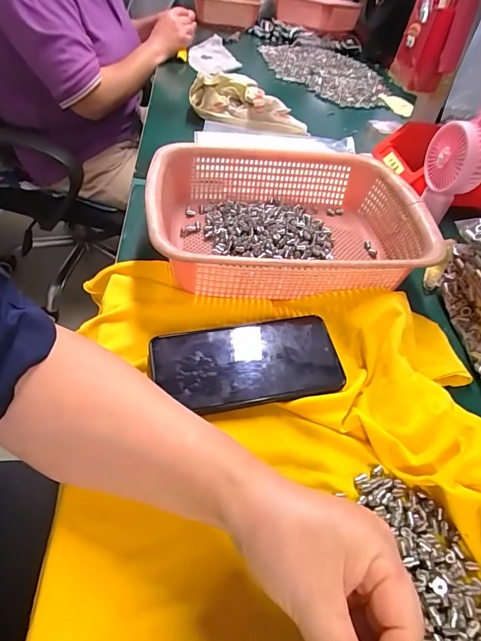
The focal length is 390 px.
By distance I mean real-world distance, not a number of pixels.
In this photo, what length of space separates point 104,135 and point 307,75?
0.535 m

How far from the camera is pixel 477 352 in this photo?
383 millimetres

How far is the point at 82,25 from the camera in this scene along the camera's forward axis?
31.23 inches

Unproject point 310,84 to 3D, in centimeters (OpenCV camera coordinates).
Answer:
(16.5, -55.9, 92.8)

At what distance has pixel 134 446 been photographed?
230 millimetres

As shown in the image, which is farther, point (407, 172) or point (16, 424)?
point (407, 172)

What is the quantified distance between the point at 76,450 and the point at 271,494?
0.119m

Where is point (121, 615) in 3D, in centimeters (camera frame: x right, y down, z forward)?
(-7.0, 17.4, 23.1)

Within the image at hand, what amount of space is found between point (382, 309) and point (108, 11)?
0.963m

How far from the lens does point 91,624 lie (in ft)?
0.746

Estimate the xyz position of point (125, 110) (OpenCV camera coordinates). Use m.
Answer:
(-0.302, -0.552, 1.028)

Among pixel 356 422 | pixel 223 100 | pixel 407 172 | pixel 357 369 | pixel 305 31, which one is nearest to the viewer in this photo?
pixel 356 422

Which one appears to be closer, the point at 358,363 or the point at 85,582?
the point at 85,582

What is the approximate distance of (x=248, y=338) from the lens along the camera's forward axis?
0.425 meters

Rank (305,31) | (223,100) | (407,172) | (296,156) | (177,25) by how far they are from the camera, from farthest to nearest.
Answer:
(305,31) → (177,25) → (223,100) → (407,172) → (296,156)

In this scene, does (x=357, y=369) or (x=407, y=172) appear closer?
(x=357, y=369)

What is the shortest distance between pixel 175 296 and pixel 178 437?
18.6 centimetres

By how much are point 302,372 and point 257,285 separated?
0.314ft

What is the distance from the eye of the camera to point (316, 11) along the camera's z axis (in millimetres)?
1149

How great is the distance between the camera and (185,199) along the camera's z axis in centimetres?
49.8

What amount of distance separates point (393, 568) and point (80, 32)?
1.001m

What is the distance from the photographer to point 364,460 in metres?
0.312

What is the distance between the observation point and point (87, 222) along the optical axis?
1080 mm
